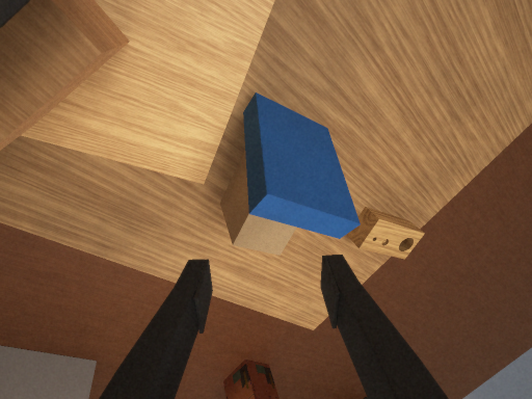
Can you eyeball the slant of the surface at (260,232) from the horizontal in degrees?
0
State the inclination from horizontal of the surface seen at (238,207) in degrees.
90
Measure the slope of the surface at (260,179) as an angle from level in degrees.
90
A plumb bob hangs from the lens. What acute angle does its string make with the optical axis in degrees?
35
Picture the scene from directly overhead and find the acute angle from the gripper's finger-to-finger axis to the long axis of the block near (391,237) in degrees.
27
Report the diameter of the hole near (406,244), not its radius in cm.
2.5
